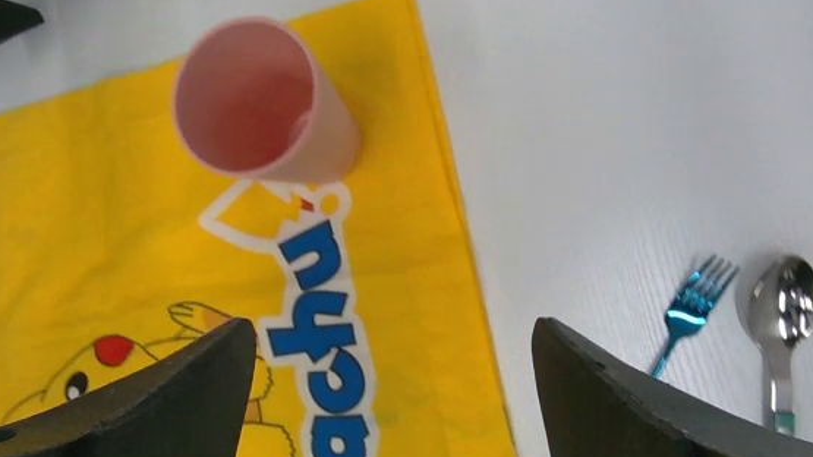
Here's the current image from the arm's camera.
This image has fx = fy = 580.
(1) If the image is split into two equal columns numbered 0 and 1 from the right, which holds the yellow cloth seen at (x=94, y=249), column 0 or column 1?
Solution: column 1
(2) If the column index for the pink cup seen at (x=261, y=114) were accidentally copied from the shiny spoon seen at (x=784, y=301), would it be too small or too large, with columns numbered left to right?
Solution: too large
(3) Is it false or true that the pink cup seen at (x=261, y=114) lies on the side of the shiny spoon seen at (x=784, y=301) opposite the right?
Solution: true
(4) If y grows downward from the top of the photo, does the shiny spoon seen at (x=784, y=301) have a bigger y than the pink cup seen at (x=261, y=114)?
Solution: yes
